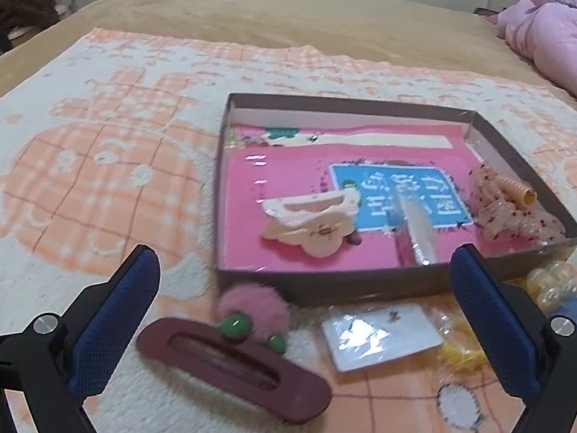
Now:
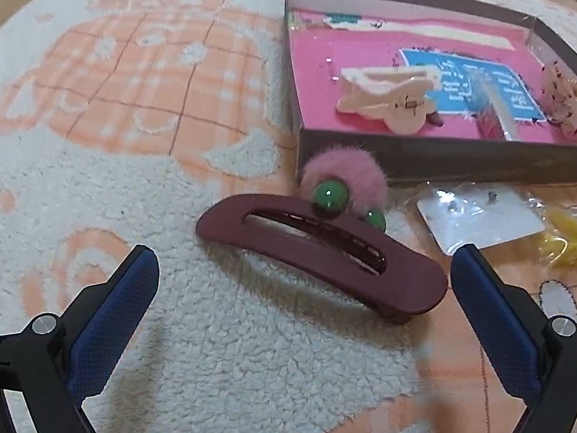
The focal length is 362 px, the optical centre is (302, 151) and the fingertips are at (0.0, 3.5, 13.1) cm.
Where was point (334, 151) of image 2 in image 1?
[242, 288]
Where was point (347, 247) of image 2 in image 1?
[252, 365]
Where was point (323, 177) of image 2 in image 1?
[229, 312]
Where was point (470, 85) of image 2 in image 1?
[394, 199]
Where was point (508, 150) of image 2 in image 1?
[413, 273]
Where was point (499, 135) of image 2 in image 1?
[410, 254]
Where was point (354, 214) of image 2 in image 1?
[255, 341]
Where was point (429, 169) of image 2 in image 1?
[337, 292]
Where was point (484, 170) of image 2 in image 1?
[392, 289]
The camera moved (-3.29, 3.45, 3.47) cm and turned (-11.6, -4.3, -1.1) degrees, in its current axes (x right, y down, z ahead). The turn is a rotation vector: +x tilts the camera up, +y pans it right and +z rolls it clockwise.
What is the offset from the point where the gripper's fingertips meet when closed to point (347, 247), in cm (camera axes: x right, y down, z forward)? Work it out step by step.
Match in image 1: (252, 365)
Lens distortion: too large to triangulate
Depth by eye ≈ 14.0 cm
Right of the camera = (x − centre x) × depth / focal length = (347 − 302) × 14.0 / 362 = 1.7 cm
Down from the camera = (y − centre y) × depth / focal length = (247 − 151) × 14.0 / 362 = 3.7 cm
From the fingertips = (right, down, depth) − fingertips = (1.7, 3.7, 14.0) − (0.0, 3.5, 13.1) = (1.7, 0.2, 0.9) cm
Would the fingertips close on that exact spot? maybe
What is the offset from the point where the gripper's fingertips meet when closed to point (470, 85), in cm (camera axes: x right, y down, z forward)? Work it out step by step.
Match in image 1: (394, 199)
Lens distortion: too large to triangulate
Depth by eye ≈ 25.8 cm
Right of the camera ≈ 13.2 cm
Down from the camera ≈ -5.1 cm
From the fingertips = (right, down, depth) − fingertips = (13.2, -5.1, 25.8) − (0.0, 3.5, 13.1) = (13.2, -8.6, 12.7) cm
Would the fingertips close on that exact spot? no
